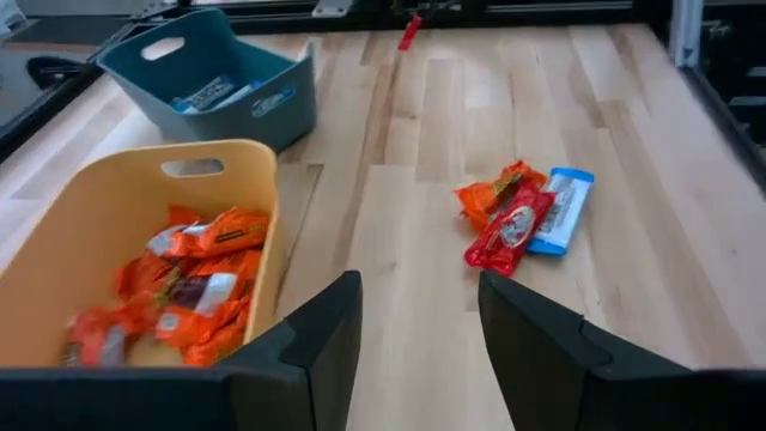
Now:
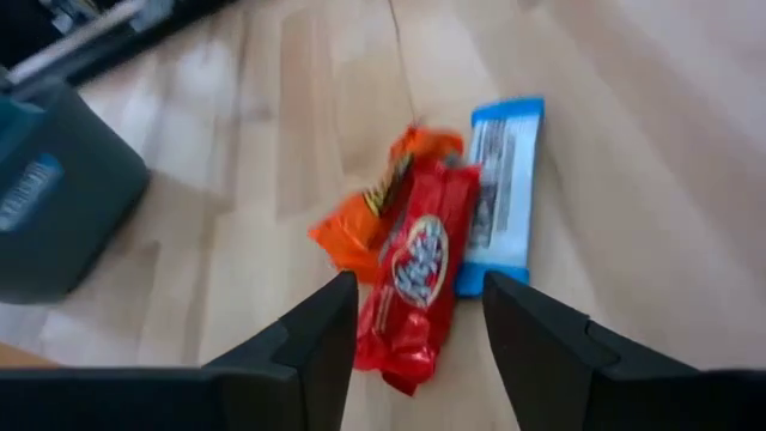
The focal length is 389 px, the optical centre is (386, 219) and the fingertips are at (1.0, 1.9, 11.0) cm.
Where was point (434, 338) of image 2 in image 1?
[513, 263]
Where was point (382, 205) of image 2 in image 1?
[500, 192]
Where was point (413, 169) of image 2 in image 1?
[520, 181]
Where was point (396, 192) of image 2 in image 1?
[509, 189]
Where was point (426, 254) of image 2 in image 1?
[521, 223]
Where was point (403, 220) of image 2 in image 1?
[509, 204]
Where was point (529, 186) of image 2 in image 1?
[577, 213]
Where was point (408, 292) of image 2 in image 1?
[505, 238]
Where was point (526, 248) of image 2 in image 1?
[568, 240]
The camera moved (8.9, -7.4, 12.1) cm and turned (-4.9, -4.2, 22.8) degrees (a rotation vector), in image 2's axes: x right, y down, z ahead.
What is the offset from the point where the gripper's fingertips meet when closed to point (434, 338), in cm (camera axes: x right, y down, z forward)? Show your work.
Match in image 1: (513, 263)
Lens distortion: small
Without the rotation = (513, 263) rotated by (4.9, 4.2, -22.8) degrees = (545, 171)
Disparity in y = 171 - 338 = -167 px
Pixels from centre = 171 - 219 = -48 px
Depth = (focal length * move down - pixels from centre * move ahead) / disparity = (389 * (-7.4) - (-48) * 12.1) / (-167) = (-2878.6 - (-580.8)) / (-167) = -2297.8 / (-167) = 13.8 cm
Right of the camera = (x - centre x) * depth / focal length = (434 - 386) * 13.8 / 389 = 1.7 cm
Down from the camera = (y - centre y) * depth / focal length = (338 - 219) * 13.8 / 389 = 4.2 cm
Offset = (right, down, depth) - fingertips = (1.7, 4.2, 13.8) - (1.0, 1.9, 11.0) = (0.7, 2.3, 2.8) cm
Between the fingers? no
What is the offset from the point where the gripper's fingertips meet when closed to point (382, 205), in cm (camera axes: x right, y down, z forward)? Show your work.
Match in image 1: (500, 192)
Lens distortion: small
Without the rotation = (500, 192) rotated by (4.9, 4.2, -22.8) degrees = (506, 108)
Disparity in x = 506 - 382 = 124 px
Pixels from centre = 506 - 386 = 120 px
Depth = (focal length * move right - pixels from centre * move ahead) / disparity = (389 * 8.9 - 120 * 12.1) / 124 = (3462.1 - 1452) / 124 = 2010.1 / 124 = 16.2 cm
Right of the camera = (x - centre x) * depth / focal length = (382 - 386) * 16.2 / 389 = -0.2 cm
Down from the camera = (y - centre y) * depth / focal length = (205 - 219) * 16.2 / 389 = -0.6 cm
Offset = (right, down, depth) - fingertips = (-0.2, -0.6, 16.2) - (1.0, 1.9, 11.0) = (-1.2, -2.5, 5.2) cm
Between the fingers? no
